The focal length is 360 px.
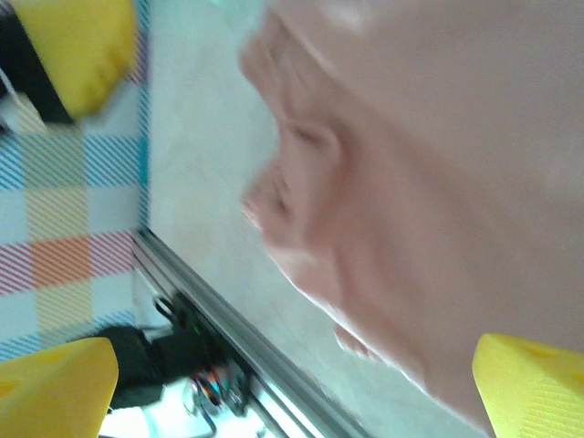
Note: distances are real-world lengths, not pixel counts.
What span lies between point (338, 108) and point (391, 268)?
0.12m

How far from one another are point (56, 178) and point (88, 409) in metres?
0.59

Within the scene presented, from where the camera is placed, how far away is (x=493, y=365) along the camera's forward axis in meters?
0.09

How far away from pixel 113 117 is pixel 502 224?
1.966 ft

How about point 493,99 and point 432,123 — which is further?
point 432,123

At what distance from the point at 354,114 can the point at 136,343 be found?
12.92 inches

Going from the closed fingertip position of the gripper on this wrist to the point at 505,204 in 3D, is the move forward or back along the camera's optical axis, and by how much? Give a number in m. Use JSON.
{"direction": "forward", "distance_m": 0.084}

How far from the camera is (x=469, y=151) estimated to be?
188 mm

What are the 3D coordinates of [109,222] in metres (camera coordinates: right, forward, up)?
(-0.321, 0.640, -0.004)

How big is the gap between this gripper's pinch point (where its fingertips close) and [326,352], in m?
0.21

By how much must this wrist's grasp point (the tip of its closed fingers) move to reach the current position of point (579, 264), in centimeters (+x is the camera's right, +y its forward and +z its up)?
(12.7, 6.3, 1.6)

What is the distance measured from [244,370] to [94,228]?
40.9cm

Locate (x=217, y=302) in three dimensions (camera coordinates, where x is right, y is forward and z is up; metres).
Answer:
(-0.084, 0.430, -0.099)

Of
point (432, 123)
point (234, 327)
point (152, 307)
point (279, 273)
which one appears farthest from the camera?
point (152, 307)

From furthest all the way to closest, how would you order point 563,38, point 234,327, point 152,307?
point 152,307
point 234,327
point 563,38

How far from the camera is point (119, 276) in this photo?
684mm

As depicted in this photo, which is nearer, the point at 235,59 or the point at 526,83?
the point at 526,83

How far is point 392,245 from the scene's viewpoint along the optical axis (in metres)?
0.23

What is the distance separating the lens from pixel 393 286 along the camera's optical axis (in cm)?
23.0

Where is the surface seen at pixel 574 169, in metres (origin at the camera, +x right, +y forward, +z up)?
(0.125, 0.154, 0.022)

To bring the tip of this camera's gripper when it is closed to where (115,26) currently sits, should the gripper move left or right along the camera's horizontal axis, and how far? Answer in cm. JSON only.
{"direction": "left", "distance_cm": 8.1}

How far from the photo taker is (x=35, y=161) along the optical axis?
541 millimetres

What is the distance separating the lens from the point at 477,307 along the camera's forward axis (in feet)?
0.63

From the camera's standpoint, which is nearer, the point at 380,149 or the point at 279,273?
the point at 380,149

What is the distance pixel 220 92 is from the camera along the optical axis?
0.38 metres

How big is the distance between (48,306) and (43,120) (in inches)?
22.05

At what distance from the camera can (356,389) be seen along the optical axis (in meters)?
0.27
